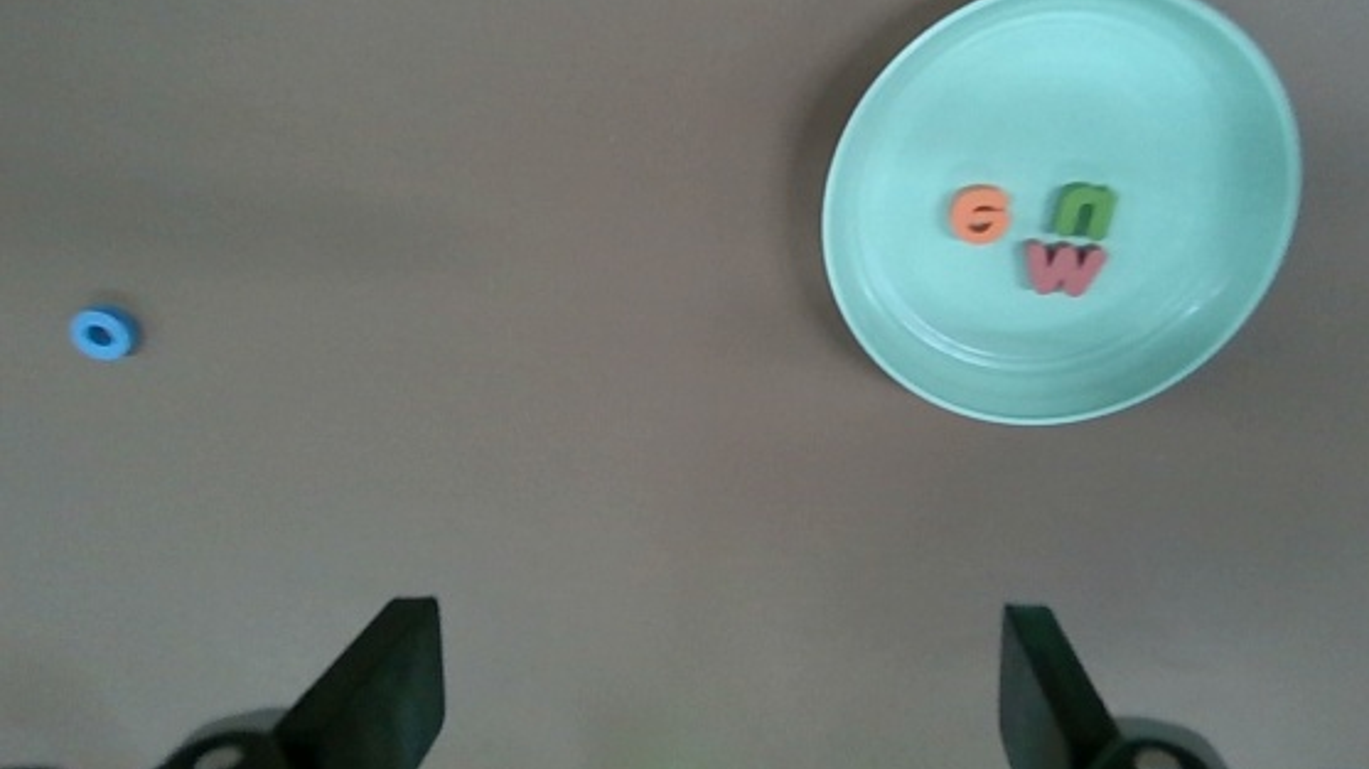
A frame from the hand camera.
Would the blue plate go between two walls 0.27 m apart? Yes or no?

yes

